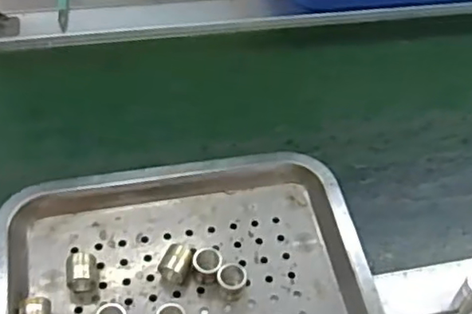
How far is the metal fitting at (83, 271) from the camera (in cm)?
42.3
